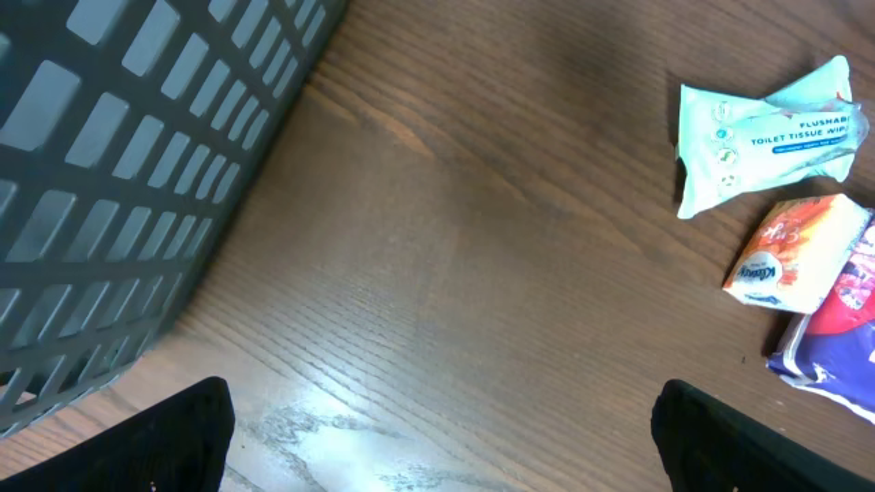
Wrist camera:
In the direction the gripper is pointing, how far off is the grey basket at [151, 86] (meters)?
Around 0.102 m.
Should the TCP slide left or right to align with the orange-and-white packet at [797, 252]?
Right.
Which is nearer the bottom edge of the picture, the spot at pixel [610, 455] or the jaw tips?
The spot at pixel [610, 455].
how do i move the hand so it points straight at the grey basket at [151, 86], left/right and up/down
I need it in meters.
Left: 0.107 m, up: 0.054 m.
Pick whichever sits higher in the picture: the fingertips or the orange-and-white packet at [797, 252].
The orange-and-white packet at [797, 252].
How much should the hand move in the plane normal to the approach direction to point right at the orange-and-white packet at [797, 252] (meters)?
Right: 0.217 m, down: 0.048 m.
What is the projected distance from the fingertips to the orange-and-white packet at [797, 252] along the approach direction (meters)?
Around 0.168 m.
